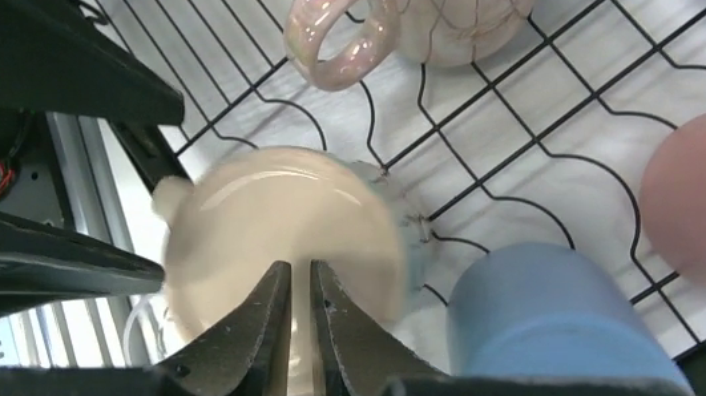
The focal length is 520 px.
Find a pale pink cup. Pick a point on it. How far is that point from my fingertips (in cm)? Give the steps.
Where the fingertips would meet: pixel (299, 270), depth ≈ 14.9 cm
Pale pink cup: pixel (689, 189), depth ≈ 20.6 cm
Ahead = object depth - fingertip depth = 20.6 - 14.9 = 5.7 cm
Right of the fingertips ≈ 15.5 cm
Down from the fingertips ≈ -2.4 cm
Total distance = √(ahead² + right² + down²) = √(5.7² + 15.5² + (-2.4)²) = 16.7 cm
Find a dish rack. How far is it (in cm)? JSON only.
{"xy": [529, 142], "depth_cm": 26.8}
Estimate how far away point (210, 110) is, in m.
0.33
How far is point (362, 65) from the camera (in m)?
0.26
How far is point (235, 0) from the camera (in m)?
0.33
